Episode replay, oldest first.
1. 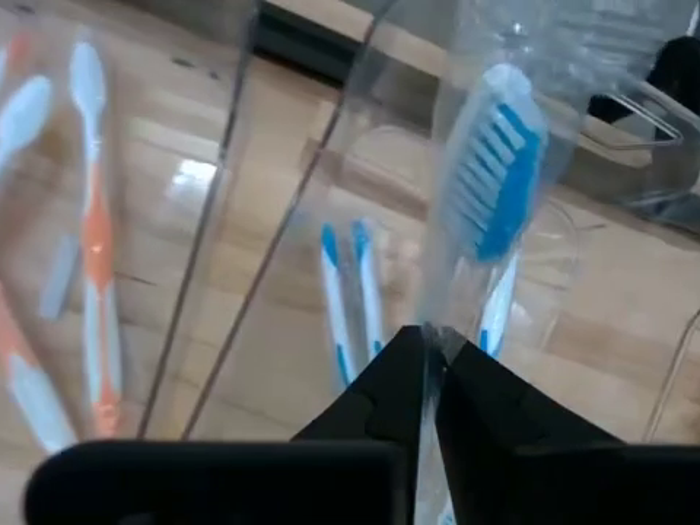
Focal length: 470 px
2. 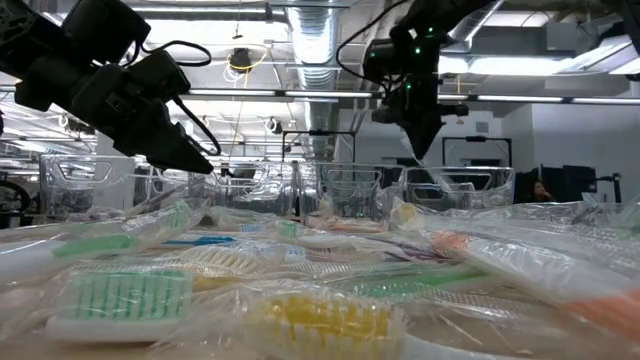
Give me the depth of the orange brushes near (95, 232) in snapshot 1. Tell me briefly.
23.3 centimeters.
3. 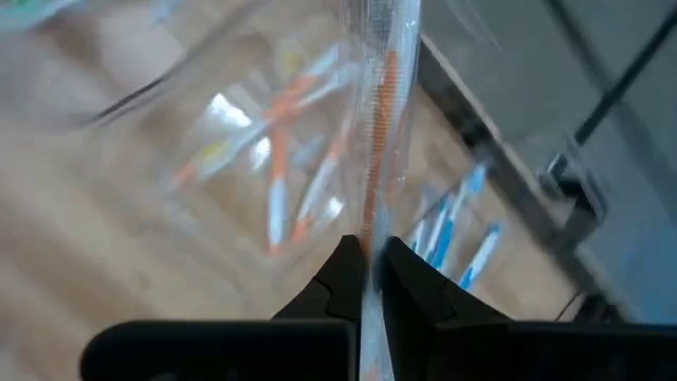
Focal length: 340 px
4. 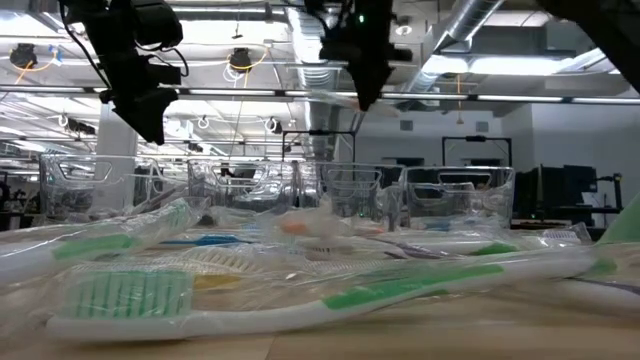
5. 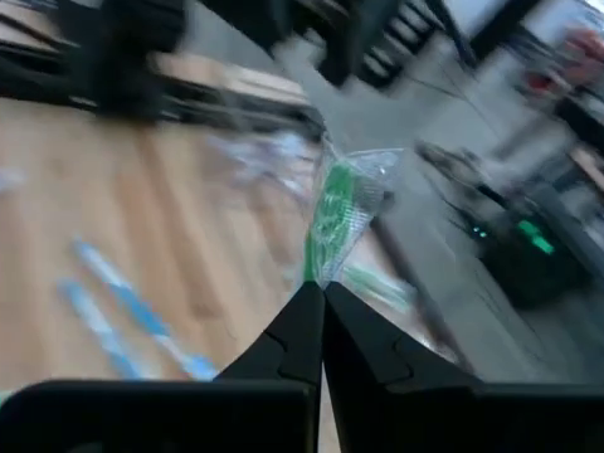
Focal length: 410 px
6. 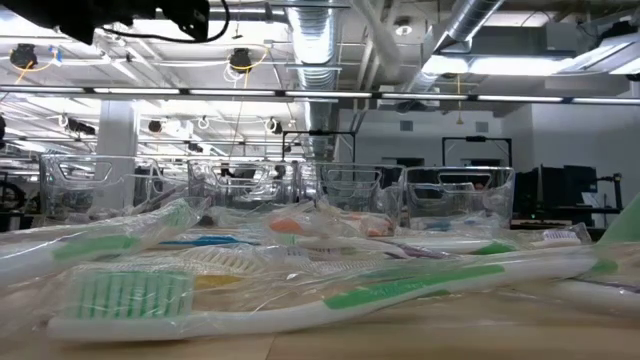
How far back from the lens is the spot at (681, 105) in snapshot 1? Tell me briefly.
Estimated at 24.6 centimeters.
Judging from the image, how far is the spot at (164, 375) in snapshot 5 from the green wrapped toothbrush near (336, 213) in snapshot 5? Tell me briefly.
They're about 30.5 centimeters apart.
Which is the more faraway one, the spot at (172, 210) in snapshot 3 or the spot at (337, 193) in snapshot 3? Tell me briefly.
The spot at (337, 193) in snapshot 3, by depth.
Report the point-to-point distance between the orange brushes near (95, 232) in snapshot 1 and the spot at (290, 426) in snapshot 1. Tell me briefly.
Just about 13.5 centimeters.
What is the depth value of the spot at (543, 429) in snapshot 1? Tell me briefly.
About 6.0 centimeters from the camera.
